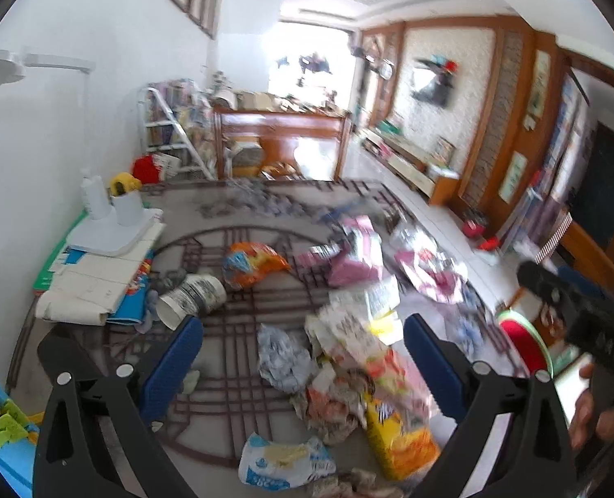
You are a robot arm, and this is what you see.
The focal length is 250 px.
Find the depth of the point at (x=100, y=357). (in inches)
about 9.2 inches

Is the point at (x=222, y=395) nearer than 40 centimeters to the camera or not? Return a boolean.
true

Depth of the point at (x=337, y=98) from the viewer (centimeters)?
about 452.7 centimeters

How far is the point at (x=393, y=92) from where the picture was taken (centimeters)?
about 330.8 centimeters

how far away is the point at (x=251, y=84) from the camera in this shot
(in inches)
about 115.8 inches

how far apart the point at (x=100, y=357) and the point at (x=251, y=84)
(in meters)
about 3.702 meters

